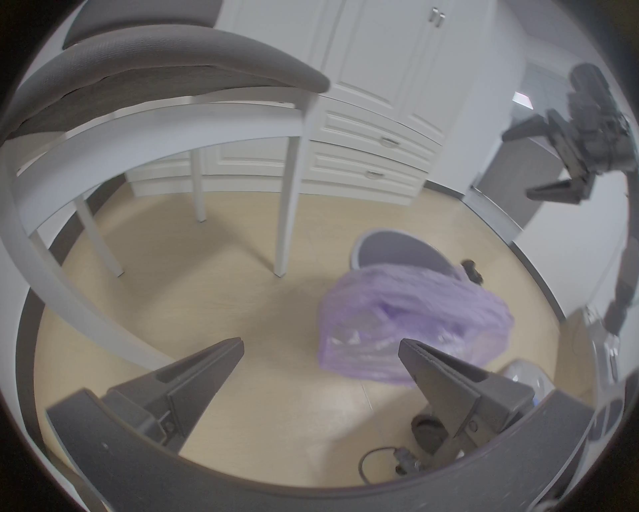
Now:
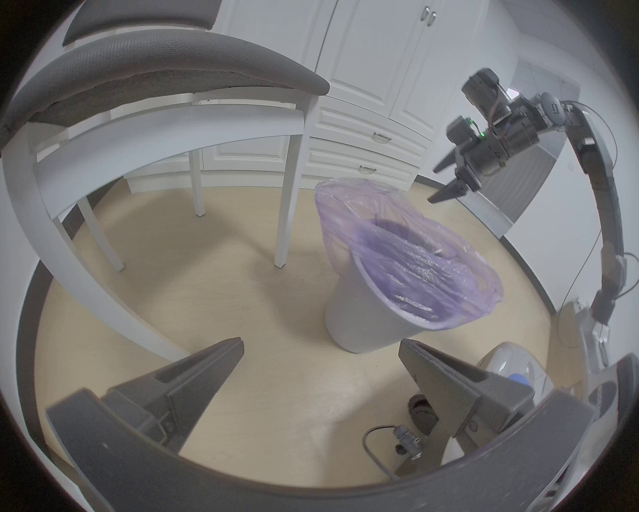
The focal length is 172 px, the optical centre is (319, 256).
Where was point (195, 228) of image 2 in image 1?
[195, 233]
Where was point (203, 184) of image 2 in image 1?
[205, 189]
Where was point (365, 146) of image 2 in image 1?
[372, 150]
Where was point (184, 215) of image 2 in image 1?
[185, 220]
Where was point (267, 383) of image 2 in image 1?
[262, 399]
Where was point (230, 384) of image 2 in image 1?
[224, 397]
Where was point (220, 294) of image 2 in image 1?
[218, 303]
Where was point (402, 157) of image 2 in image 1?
[409, 161]
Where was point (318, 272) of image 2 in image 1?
[320, 282]
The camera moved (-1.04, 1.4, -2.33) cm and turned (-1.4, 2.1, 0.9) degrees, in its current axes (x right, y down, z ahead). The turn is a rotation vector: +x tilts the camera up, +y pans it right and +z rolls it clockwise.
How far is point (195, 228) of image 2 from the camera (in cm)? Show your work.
Match in image 1: (195, 233)
Lens distortion: too large to triangulate
Estimated depth ≈ 49.9 cm
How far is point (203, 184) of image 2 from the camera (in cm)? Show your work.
Match in image 1: (205, 189)
Lens distortion: too large to triangulate
Estimated depth ≈ 66.0 cm
